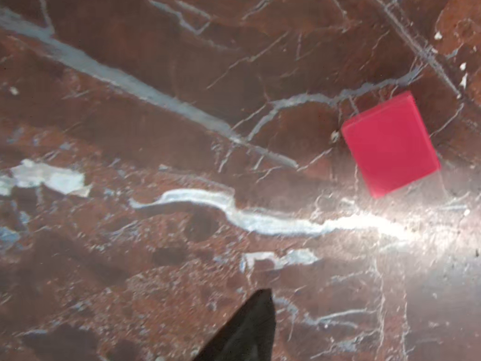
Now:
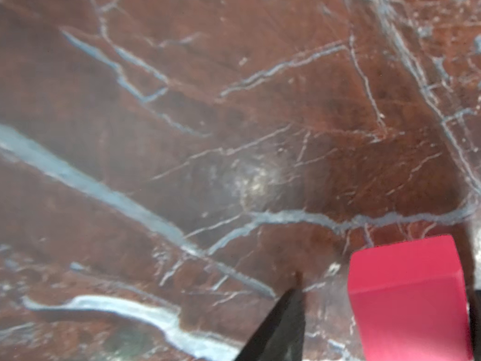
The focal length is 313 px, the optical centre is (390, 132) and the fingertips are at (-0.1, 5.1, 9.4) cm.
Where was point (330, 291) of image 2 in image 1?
[335, 155]
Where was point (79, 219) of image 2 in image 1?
[162, 129]
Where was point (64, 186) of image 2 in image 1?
[151, 105]
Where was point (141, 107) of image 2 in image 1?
[195, 38]
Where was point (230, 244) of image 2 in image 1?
[262, 129]
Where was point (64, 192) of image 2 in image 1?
[151, 110]
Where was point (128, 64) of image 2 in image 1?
[185, 11]
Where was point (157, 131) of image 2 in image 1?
[206, 53]
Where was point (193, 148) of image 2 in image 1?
[229, 60]
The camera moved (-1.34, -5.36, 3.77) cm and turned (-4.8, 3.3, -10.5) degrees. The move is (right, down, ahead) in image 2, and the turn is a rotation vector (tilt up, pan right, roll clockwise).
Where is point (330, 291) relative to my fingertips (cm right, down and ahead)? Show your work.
In image 1: (335, 155)
Lens distortion: small
Corrected for the turn = (335, 155) rotated by (4.8, -3.3, 10.5) degrees = (315, 117)
Disparity in y = 117 - 291 = -174 px
Pixels from centre = 117 - 132 = -15 px
Depth = (focal length * move down - pixels from centre * move ahead) / disparity = (313 * (-5.36) - (-15) * 3.77) / (-174) = (-1677.68 - (-56.55)) / (-174) = -1621.13 / (-174) = 9.3 cm
Right of the camera ~ -1.8 cm
Down from the camera ~ 4.4 cm
From the fingertips = (right, down, depth) - fingertips = (-1.8, 4.4, 9.3) - (-0.1, 5.1, 9.4) = (-1.7, -0.7, -0.1) cm
Between the fingers? yes
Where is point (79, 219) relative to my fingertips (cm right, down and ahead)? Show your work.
In image 1: (162, 129)
Lens distortion: small
Corrected for the turn = (162, 129) rotated by (4.8, -3.3, 10.5) degrees = (138, 56)
Disparity in y = 56 - 219 = -163 px
Pixels from centre = 56 - 132 = -76 px
Depth = (focal length * move down - pixels from centre * move ahead) / disparity = (313 * (-5.36) - (-76) * 3.77) / (-163) = (-1677.68 - (-286.52)) / (-163) = -1391.16 / (-163) = 8.5 cm
Right of the camera ~ -8.5 cm
Down from the camera ~ 2.2 cm
From the fingertips = (right, down, depth) - fingertips = (-8.5, 2.2, 8.5) - (-0.1, 5.1, 9.4) = (-8.4, -2.9, -0.9) cm
Between the fingers? no
